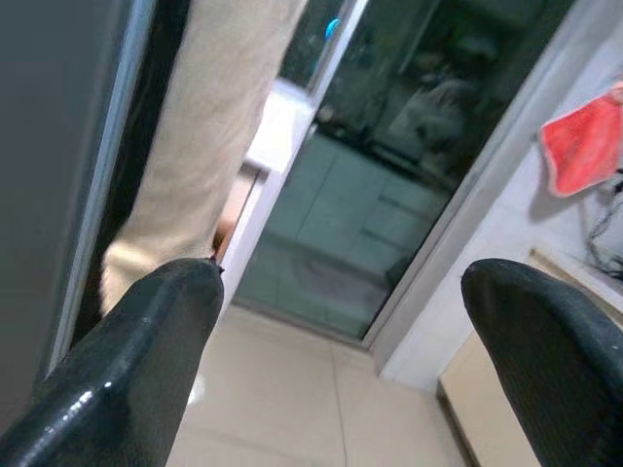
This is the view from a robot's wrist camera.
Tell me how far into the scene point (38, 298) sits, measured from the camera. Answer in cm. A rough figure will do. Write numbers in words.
Nineteen centimetres.
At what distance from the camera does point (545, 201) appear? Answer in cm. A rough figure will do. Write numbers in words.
One hundred fourteen centimetres.
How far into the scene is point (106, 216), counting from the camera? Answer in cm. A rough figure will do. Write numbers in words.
Eighteen centimetres.
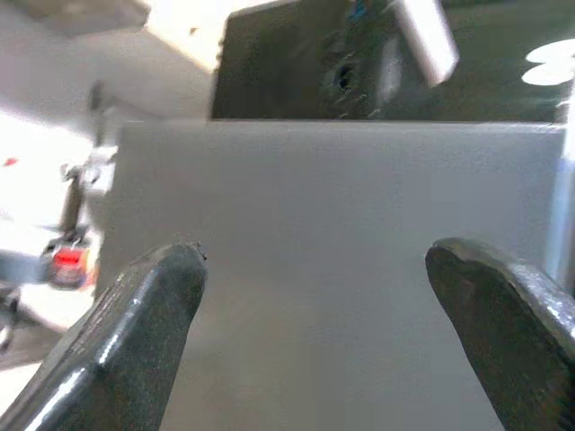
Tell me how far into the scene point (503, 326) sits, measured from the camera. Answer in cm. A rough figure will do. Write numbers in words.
Seven centimetres.
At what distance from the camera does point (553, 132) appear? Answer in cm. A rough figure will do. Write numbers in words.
Twenty-one centimetres.
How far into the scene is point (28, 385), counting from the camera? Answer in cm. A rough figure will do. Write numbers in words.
Six centimetres.
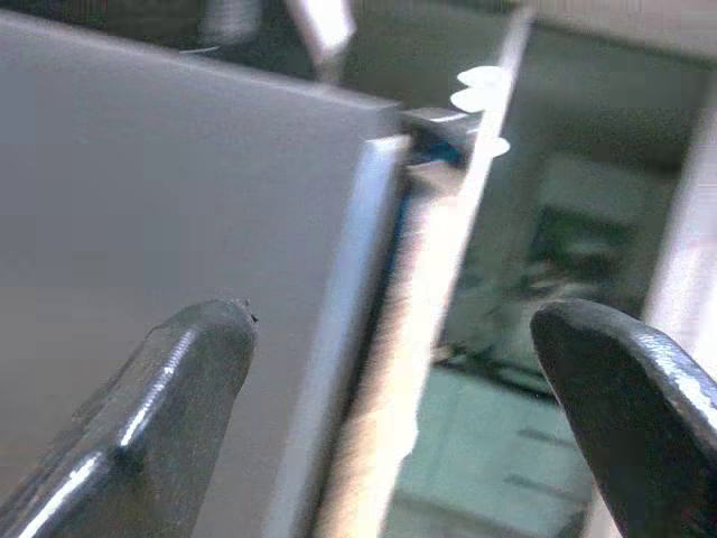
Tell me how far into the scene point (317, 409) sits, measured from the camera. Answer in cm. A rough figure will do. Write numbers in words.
Twenty-two centimetres.
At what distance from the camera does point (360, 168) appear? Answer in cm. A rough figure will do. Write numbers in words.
Twenty-two centimetres.
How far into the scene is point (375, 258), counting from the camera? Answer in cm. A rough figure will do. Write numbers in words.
Twenty-two centimetres.
